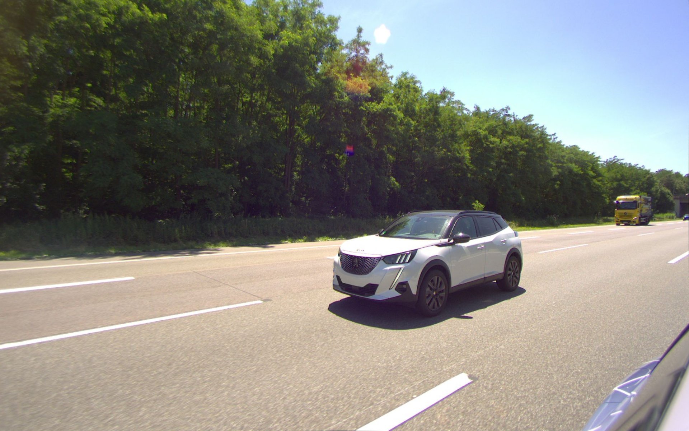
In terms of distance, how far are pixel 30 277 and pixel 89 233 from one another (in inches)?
274

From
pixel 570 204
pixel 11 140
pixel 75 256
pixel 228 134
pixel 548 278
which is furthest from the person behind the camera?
pixel 570 204

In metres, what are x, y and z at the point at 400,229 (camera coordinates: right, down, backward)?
(1.18, 0.34, -6.94)

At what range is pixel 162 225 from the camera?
16.7m

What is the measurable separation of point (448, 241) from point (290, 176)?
2268 centimetres

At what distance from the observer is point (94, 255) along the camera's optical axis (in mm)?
12614

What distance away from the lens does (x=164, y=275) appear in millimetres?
8510

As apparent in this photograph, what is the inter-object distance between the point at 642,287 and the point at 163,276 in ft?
33.3

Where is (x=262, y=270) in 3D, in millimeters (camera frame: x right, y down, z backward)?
(-1984, 1450, -9094)

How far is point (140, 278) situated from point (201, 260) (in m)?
2.98

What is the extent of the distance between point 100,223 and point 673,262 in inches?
811

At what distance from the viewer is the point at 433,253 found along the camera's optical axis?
17.5ft

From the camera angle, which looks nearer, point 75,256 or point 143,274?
point 143,274

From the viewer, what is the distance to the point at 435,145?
3513 cm

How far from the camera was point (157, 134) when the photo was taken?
59.1 ft

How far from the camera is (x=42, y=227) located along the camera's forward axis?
46.6 ft

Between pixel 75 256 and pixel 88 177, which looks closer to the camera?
pixel 75 256

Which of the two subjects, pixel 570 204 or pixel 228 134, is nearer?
pixel 228 134

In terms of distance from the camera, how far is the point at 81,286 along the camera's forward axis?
23.7 feet

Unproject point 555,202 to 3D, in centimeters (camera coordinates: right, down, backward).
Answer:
(3263, -131, -5396)

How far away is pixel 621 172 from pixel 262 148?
89268 millimetres

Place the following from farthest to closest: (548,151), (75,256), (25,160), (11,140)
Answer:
(548,151)
(25,160)
(11,140)
(75,256)

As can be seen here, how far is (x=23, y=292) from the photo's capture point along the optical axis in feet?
22.0
